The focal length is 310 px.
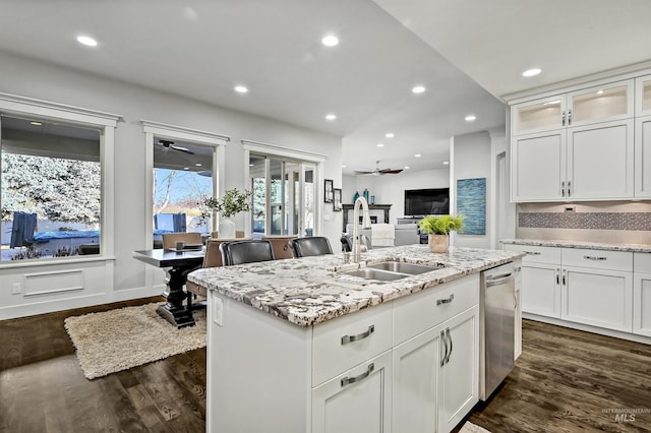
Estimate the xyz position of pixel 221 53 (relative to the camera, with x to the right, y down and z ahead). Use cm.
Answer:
(-110, -172, 328)

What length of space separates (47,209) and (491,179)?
23.2 ft

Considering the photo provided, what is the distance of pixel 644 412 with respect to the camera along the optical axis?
1.83 metres

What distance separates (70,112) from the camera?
143 inches

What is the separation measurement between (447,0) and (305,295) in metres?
2.12

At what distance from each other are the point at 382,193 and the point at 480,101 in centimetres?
829

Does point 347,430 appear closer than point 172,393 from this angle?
Yes

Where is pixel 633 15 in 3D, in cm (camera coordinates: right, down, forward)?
(219, -143, 221)

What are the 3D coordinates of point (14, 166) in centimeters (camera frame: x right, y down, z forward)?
(-354, -57, 355)

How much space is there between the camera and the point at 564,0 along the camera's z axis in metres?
2.05

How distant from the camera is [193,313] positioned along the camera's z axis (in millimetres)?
3600

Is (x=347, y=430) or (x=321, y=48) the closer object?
(x=347, y=430)

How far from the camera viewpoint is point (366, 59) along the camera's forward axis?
3.38 m

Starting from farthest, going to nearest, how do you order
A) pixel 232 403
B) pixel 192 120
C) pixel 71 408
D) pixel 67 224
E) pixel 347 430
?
pixel 192 120, pixel 67 224, pixel 71 408, pixel 232 403, pixel 347 430

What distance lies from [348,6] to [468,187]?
497cm

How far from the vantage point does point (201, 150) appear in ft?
18.1

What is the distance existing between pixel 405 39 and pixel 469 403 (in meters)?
3.01

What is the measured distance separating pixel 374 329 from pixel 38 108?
173 inches

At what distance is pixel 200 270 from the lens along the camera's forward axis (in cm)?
161

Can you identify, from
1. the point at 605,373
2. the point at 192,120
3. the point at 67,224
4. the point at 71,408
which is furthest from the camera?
the point at 192,120

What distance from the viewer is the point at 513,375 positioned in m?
2.24

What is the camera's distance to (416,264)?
2039 millimetres

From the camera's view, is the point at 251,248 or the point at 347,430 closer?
the point at 347,430
